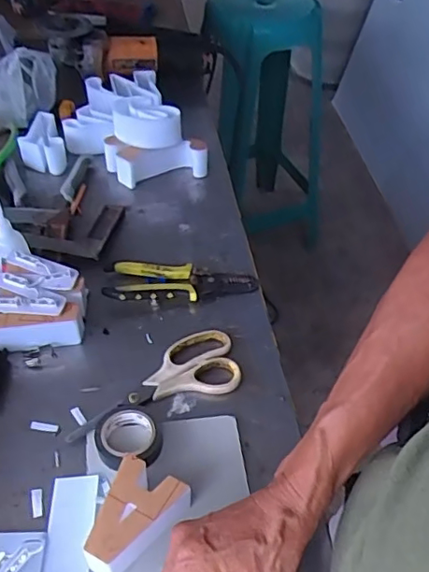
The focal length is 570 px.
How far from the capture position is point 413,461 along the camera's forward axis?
1.056ft

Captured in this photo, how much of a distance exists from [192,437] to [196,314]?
167 millimetres

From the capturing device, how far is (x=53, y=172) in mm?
817

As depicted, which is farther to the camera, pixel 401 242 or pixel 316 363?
pixel 401 242

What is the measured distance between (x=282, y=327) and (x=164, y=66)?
84.4cm

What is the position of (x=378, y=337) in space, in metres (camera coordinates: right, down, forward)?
(0.114, 0.037, 0.395)

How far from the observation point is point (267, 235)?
1710 mm

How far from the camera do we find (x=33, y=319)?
565 millimetres

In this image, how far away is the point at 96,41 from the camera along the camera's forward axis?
3.112ft

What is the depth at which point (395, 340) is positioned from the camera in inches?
15.11

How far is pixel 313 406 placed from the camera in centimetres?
141.9

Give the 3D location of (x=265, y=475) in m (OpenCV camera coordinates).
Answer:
(0.046, 0.168, 0.491)

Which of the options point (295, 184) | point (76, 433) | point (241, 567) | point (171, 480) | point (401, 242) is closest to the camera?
point (241, 567)

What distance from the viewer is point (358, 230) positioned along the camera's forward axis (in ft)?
6.109

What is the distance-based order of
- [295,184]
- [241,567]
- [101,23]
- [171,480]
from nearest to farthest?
[241,567] → [171,480] → [101,23] → [295,184]

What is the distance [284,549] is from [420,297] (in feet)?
0.628

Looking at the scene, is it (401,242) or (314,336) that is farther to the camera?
(401,242)

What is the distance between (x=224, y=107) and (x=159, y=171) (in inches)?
18.95

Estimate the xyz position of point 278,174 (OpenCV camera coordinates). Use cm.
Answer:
(22.8, -39.3, 207.9)

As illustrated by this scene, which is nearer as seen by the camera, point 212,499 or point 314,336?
point 212,499

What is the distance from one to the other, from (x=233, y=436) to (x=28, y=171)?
506 mm

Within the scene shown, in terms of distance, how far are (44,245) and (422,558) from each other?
55.5 centimetres

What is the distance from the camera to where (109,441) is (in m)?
0.508
